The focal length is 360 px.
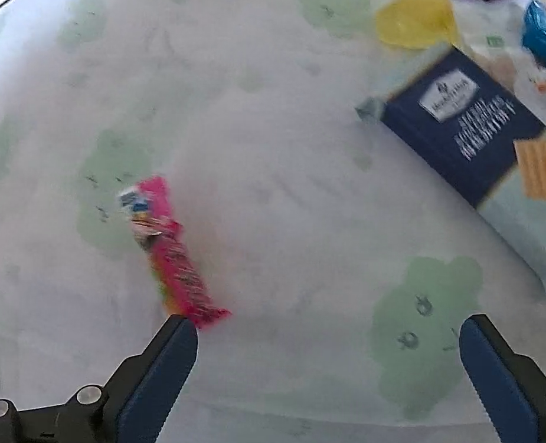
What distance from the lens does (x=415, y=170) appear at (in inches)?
5.94

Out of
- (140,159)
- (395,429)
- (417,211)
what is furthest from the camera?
(140,159)

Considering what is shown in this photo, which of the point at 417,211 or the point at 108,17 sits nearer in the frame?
the point at 417,211

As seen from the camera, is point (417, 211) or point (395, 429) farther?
point (417, 211)

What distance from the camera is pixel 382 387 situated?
5.01 inches

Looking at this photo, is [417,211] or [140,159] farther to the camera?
[140,159]

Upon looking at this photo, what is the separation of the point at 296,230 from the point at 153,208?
0.059 m

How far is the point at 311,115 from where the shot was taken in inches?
6.49

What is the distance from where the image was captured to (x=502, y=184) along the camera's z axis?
0.413 ft

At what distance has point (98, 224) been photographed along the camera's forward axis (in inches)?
6.38

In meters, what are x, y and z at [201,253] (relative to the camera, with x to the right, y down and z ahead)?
(-0.030, 0.013, 0.152)

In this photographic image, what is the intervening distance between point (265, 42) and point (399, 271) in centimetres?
13.8

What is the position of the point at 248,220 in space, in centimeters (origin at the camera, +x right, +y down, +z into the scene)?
(-1.1, -0.1, 15.4)

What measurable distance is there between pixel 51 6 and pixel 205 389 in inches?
12.53

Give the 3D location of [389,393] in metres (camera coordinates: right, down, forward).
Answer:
(0.044, 0.068, 0.126)

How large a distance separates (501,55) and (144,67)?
20.4 centimetres

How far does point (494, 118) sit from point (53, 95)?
0.251m

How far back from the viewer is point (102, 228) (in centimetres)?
16.2

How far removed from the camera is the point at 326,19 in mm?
184

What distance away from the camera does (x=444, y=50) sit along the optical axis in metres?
0.145

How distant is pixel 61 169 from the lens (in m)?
0.175

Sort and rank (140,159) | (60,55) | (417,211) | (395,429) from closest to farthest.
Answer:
(395,429)
(417,211)
(140,159)
(60,55)

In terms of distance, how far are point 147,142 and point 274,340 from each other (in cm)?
11.2
